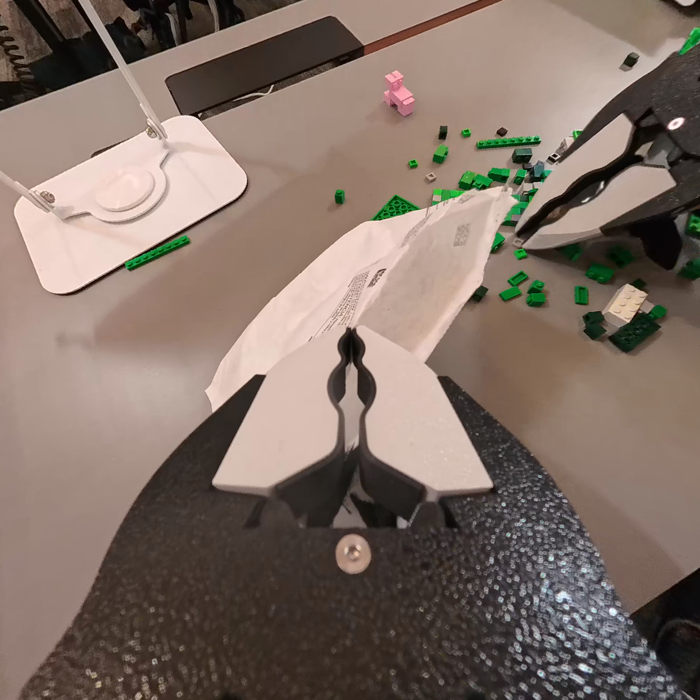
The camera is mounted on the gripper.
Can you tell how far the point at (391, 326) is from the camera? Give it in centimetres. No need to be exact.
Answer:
14 centimetres
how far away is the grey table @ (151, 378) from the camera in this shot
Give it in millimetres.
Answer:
245 millimetres
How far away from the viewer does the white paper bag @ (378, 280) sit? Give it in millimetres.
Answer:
137 millimetres
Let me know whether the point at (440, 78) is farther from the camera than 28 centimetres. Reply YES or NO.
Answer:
YES
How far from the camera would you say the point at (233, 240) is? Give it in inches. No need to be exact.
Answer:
11 inches
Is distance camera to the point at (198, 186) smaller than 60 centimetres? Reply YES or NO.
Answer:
YES
